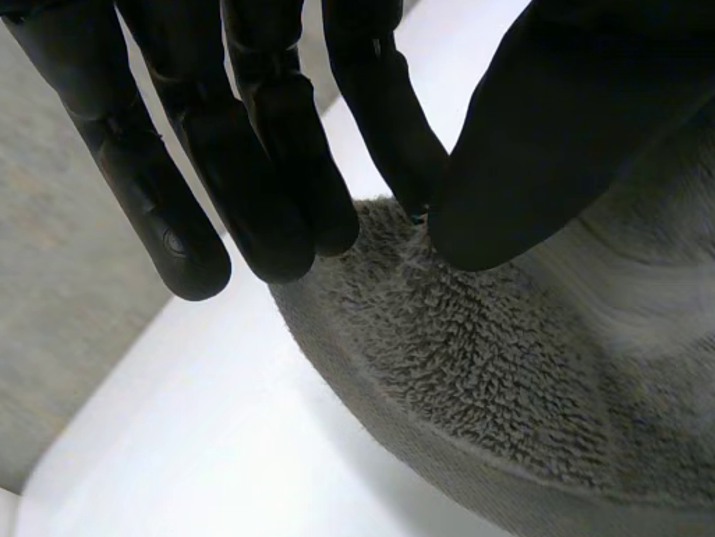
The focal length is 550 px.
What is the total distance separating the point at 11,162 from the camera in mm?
540

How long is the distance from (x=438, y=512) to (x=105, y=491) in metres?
0.331

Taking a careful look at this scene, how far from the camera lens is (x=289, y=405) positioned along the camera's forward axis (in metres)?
0.317

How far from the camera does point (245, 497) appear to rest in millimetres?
289

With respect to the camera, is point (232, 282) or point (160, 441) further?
point (232, 282)

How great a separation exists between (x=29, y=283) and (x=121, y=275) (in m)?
0.092

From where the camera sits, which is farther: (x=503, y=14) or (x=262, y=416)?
(x=503, y=14)

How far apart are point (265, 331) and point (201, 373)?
7.6 cm

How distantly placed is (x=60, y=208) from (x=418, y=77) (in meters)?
0.390

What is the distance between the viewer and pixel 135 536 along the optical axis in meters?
0.345

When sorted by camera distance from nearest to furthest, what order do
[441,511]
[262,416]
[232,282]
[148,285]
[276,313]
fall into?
1. [441,511]
2. [262,416]
3. [276,313]
4. [232,282]
5. [148,285]

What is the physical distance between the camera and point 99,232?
591 mm

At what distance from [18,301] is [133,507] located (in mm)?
311

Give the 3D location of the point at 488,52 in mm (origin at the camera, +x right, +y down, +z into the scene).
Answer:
(103, -170, 438)

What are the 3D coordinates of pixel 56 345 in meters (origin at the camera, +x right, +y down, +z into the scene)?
(-0.335, 0.085, 0.594)

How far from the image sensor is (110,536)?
0.370m

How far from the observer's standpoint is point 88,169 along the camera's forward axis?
573 mm

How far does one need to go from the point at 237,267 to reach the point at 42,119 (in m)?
0.249

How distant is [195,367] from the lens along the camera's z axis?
1.473 feet

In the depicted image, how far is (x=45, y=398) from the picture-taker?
1.966ft

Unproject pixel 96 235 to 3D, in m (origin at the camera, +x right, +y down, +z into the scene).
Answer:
(-0.285, -0.036, 0.590)

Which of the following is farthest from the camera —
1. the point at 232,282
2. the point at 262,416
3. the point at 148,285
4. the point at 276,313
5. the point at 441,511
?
the point at 148,285
